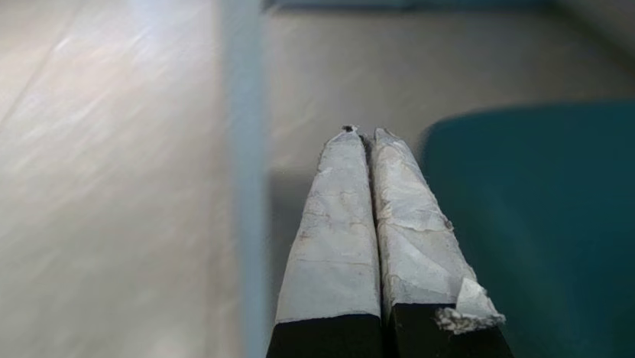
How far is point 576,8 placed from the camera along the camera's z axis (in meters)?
2.255

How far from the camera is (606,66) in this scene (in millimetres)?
1973

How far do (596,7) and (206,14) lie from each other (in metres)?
1.685

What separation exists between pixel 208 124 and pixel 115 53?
0.587 m

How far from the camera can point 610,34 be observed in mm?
2054

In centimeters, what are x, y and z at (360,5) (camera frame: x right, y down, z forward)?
(19.1, -77.7, 220.6)

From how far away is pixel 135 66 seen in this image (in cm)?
170.6

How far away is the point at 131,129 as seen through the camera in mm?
1419

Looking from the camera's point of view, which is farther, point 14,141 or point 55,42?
point 55,42

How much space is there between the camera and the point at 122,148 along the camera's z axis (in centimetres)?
135.2

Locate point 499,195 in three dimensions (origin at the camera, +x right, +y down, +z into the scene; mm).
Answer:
(132, 12, 358)

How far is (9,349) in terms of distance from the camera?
87.8 centimetres

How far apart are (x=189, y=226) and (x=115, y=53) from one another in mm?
952

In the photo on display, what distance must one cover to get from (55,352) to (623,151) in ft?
3.034

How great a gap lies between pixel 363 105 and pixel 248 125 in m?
1.129

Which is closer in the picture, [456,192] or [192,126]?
[456,192]

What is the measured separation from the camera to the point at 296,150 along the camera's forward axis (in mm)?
1397

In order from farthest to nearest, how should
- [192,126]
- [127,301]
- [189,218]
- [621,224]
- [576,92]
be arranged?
[576,92] > [192,126] > [189,218] > [127,301] > [621,224]

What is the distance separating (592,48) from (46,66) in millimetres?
2162

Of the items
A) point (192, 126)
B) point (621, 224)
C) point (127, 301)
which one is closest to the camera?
point (621, 224)

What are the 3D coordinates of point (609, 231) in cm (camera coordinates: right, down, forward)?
(20.9, 3.8, 35.2)

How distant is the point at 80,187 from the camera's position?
1216mm

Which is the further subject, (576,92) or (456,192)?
(576,92)
